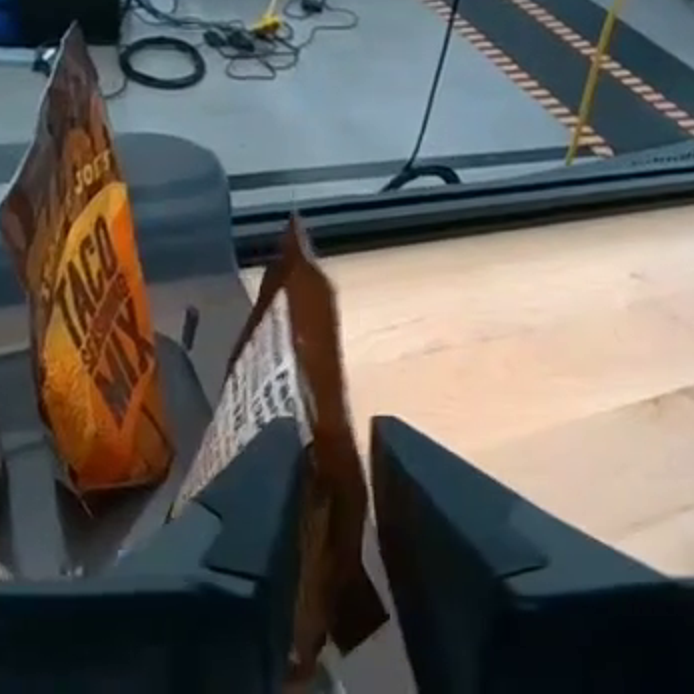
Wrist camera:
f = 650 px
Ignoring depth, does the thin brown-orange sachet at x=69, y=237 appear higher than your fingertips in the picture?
yes
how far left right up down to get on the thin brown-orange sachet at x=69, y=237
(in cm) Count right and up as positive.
[-5.6, 2.7]
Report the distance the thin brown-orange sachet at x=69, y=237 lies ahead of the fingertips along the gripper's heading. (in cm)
5.2
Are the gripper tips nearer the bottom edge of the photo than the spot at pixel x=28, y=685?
no
